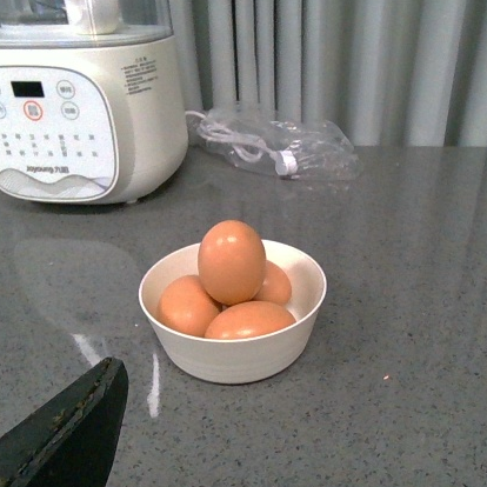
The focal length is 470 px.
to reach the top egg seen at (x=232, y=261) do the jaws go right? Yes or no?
No.
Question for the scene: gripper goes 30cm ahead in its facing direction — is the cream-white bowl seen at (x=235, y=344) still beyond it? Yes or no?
No.
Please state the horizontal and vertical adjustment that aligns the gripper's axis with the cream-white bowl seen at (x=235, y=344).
Left: 2.7cm, then down: 9.3cm.
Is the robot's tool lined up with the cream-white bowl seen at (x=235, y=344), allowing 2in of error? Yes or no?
No.
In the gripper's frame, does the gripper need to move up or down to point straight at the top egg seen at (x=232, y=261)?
Down.
